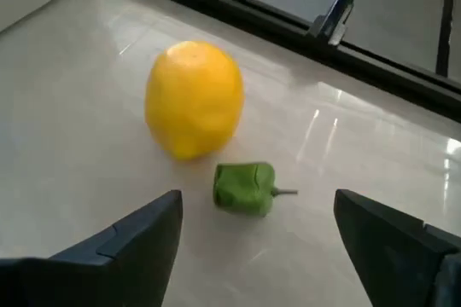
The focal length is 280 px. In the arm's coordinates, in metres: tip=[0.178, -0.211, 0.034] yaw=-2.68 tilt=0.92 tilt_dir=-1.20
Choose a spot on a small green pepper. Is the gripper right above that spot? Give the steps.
Small green pepper: at (246, 191)
Going straight down, the gripper lands at: (246, 233)
Error right in the image ≈ -0.003 m
Error up in the image ≈ 0.016 m
Image right, in the arm's axes = (cos(yaw), sin(yaw)) = (cos(-2.68), sin(-2.68)) = (-0.895, -0.445)
Image up, in the arm's axes = (-sin(yaw), cos(yaw)) = (0.445, -0.895)
Move = error right × image right + error up × image up = -0.003 × (-0.895, -0.445) + 0.016 × (0.445, -0.895) = (0.010, -0.013) m
New position = tip + move = (0.178, -0.211) + (0.010, -0.013) = (0.188, -0.224) m
Length of the move = √(0.010² + (-0.013)²) = 0.016 m
Lined up (within 0.02 m)? 0.016 < 0.02, so yes
